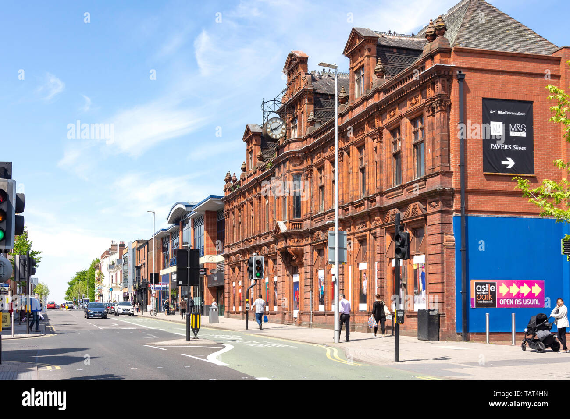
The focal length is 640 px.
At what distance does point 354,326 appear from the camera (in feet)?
105

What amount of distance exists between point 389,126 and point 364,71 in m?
4.28

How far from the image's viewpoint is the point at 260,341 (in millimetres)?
25250

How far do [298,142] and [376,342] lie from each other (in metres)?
18.8

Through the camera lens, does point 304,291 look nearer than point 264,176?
Yes

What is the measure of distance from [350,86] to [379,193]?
23.2 feet

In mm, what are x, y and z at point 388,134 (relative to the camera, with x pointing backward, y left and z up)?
(-29672, -4761, 3467)

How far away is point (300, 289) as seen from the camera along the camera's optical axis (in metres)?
40.0

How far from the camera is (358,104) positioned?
32469mm

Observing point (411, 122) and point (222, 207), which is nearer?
point (411, 122)

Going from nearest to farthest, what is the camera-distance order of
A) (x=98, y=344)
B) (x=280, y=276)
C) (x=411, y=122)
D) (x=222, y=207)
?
(x=98, y=344), (x=411, y=122), (x=280, y=276), (x=222, y=207)

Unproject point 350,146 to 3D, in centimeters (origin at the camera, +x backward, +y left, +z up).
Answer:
(-3350, -344, 328)

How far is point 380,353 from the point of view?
19.6 metres

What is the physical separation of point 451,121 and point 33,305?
73.6 feet

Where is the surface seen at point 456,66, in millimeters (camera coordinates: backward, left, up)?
(-25219, -6710, 5593)

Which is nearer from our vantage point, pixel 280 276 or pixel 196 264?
pixel 196 264

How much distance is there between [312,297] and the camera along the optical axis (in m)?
38.0

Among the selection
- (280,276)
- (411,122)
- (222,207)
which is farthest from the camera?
(222,207)

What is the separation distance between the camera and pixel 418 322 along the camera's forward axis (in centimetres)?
2459

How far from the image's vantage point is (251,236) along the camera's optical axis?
5084 cm

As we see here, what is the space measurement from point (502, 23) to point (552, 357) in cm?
1656

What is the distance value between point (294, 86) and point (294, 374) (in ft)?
102

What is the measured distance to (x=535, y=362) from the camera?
16312mm
